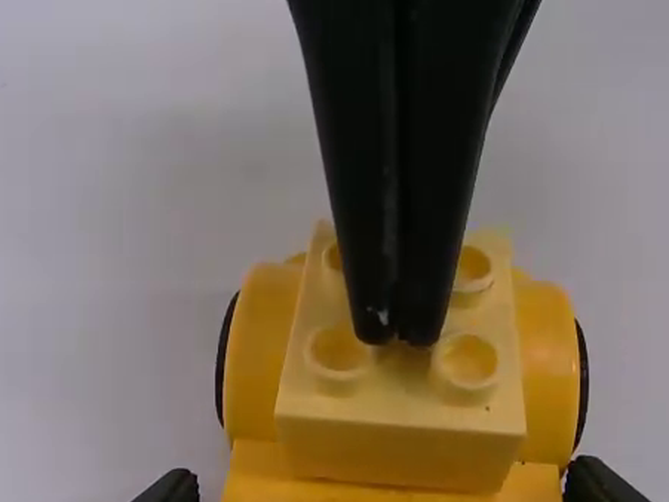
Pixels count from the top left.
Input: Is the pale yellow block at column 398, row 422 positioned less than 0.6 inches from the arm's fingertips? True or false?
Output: False.
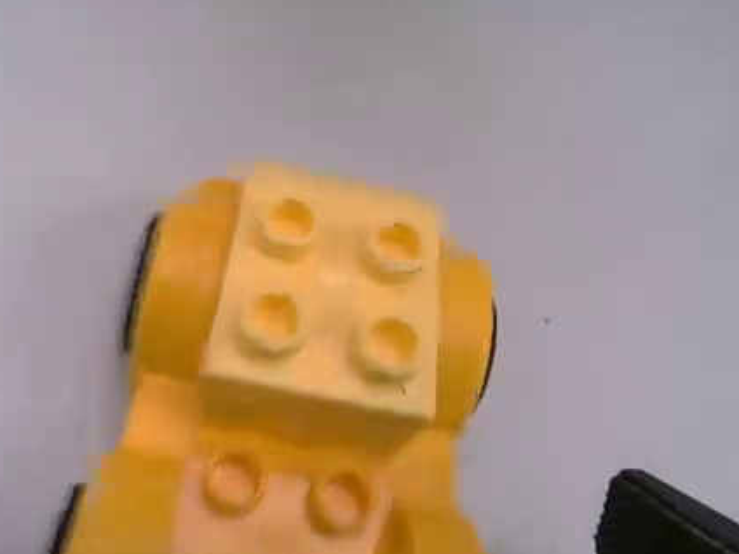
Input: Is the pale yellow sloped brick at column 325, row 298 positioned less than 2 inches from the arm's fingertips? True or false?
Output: True.
